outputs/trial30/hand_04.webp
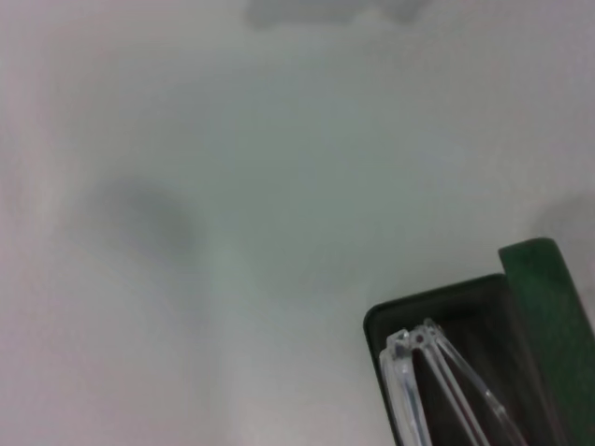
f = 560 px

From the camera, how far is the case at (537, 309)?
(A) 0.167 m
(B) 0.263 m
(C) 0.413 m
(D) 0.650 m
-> A
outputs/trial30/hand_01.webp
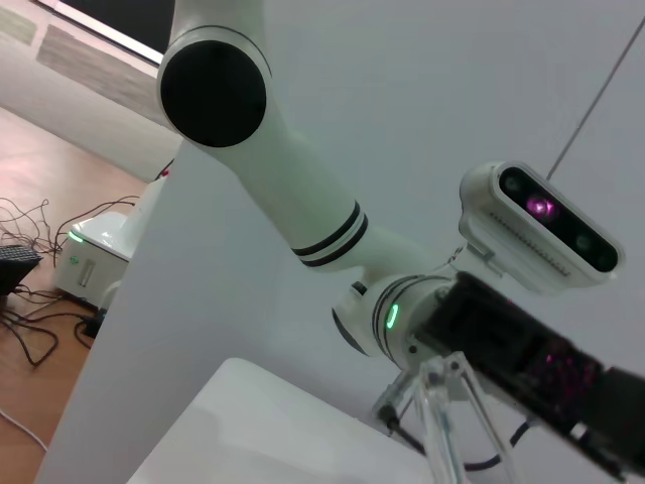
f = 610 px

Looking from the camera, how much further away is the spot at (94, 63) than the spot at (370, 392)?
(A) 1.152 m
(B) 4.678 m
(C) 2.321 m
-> C
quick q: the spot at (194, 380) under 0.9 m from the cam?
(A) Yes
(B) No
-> A
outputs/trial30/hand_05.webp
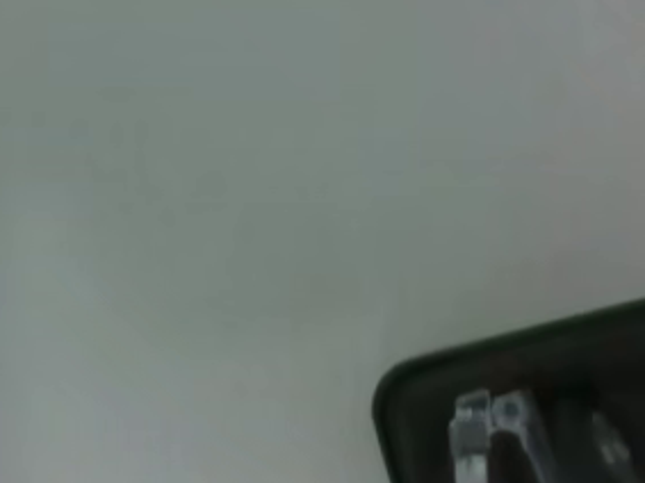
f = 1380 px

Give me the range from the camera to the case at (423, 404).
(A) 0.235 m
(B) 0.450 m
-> A
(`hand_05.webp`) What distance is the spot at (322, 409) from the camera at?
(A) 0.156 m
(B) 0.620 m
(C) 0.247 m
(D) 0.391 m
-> C
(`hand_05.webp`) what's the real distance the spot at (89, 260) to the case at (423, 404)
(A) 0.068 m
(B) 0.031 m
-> A
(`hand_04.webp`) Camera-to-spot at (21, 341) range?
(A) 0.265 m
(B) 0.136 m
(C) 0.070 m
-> A
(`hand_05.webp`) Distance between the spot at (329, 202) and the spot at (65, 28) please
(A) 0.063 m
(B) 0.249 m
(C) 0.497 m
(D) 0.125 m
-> A
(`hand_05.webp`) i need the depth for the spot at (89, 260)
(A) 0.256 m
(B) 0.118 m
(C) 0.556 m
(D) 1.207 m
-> A
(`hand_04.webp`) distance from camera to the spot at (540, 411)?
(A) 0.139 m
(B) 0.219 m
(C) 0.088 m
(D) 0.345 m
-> B
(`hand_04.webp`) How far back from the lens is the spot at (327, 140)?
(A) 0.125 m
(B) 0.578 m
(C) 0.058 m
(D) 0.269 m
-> D
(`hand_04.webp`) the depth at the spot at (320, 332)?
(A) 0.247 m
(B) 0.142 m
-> A
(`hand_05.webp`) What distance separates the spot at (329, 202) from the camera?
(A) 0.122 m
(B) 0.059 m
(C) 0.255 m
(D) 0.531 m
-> C
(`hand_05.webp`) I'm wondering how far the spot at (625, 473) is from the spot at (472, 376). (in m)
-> 0.029 m
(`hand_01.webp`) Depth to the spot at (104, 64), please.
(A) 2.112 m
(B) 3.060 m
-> B
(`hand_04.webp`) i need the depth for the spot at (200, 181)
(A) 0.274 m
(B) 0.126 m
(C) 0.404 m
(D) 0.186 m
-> A
